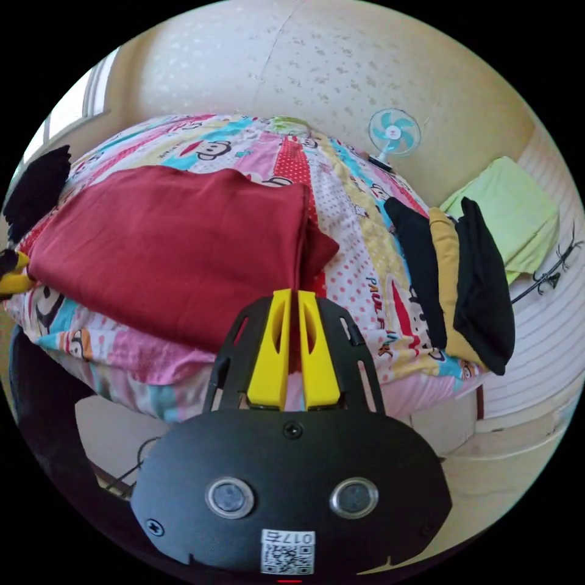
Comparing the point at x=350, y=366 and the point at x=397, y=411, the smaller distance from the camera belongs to the point at x=350, y=366.
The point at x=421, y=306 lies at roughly 25.8 centimeters from the camera.
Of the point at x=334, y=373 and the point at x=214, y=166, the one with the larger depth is the point at x=214, y=166.
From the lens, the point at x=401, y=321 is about 22.1 centimeters away.
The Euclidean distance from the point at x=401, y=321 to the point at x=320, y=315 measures 19.0 centimeters.
